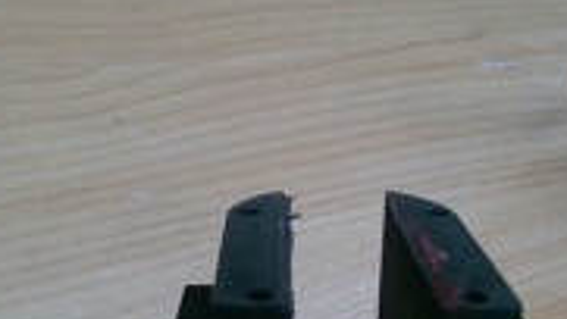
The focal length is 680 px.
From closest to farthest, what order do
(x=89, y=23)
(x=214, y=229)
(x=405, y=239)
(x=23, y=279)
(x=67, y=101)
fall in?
(x=405, y=239) → (x=23, y=279) → (x=214, y=229) → (x=67, y=101) → (x=89, y=23)

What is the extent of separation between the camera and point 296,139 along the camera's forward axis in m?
0.21

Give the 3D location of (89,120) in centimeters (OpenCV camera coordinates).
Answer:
(-5.5, -1.1, 19.3)

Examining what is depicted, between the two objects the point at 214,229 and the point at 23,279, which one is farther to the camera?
the point at 214,229

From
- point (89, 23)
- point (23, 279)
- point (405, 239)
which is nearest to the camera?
point (405, 239)

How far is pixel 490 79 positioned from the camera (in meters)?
0.26

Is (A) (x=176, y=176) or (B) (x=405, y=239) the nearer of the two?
(B) (x=405, y=239)

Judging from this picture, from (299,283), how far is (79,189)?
0.199 ft

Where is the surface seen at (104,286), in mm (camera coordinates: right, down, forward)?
(-41, 29, 152)

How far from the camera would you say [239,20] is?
0.25 meters

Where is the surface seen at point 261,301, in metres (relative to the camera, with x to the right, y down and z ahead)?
(-0.002, 0.016, 0.073)

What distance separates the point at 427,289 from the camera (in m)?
0.08

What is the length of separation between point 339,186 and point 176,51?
75mm

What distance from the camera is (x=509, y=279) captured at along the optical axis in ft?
0.59

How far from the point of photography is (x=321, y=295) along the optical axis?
16.3 cm

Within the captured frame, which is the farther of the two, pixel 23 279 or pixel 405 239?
pixel 23 279

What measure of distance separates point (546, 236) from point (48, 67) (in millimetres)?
156

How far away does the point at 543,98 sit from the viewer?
0.836ft

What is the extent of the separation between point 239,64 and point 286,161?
0.05 metres

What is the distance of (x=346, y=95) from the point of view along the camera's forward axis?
0.23m

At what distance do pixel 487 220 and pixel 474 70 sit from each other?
0.08m

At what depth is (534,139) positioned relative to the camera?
23.3 cm
